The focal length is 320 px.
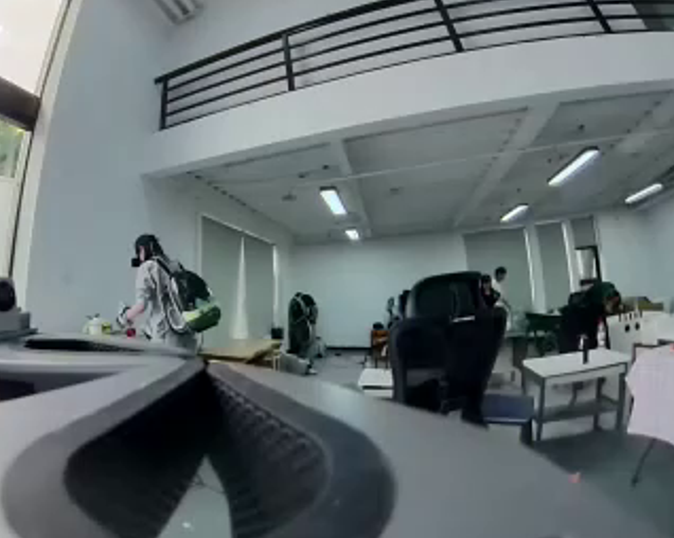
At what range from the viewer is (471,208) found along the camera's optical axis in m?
5.493

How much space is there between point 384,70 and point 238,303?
11.776ft

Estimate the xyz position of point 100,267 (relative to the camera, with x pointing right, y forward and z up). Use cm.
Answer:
(-185.2, 210.2, -5.8)

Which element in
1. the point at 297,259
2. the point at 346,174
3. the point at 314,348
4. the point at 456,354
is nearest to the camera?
the point at 456,354

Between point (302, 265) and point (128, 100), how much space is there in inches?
165.68

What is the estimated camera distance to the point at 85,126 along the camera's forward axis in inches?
73.87

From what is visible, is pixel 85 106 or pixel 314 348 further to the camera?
pixel 314 348

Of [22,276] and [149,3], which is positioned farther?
[149,3]

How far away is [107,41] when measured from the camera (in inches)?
78.29

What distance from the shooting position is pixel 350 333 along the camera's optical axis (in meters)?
5.853

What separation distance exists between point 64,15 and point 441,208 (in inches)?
231.39

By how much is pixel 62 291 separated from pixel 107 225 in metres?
0.697

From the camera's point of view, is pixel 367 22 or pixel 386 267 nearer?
pixel 367 22

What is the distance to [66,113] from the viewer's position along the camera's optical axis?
5.508 feet

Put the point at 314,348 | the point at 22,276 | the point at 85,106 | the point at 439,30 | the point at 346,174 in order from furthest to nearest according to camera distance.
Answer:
the point at 314,348 > the point at 346,174 > the point at 439,30 > the point at 85,106 > the point at 22,276

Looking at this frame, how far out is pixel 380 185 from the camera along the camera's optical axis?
4.326 metres

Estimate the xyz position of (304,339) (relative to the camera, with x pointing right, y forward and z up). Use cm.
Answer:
(-49.7, 527.5, -114.9)

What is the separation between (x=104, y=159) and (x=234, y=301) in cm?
279.5

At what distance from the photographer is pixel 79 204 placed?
187.9 cm

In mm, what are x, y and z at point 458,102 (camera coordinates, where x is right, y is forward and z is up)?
(944, 2210, 1140)

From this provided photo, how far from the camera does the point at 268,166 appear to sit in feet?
10.935

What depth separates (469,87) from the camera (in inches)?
86.42

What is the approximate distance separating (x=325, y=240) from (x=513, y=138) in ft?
11.768
